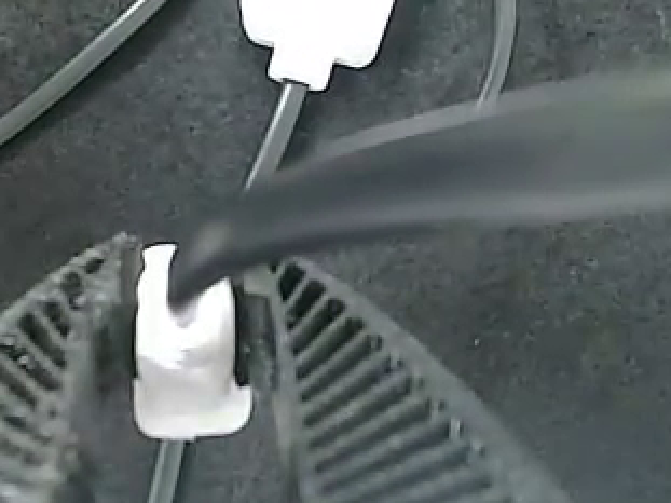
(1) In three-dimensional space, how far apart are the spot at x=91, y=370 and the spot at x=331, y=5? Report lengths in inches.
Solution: 4 inches
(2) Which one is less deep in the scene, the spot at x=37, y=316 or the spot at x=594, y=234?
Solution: The spot at x=37, y=316
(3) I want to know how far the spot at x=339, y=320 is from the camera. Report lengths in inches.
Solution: 4 inches
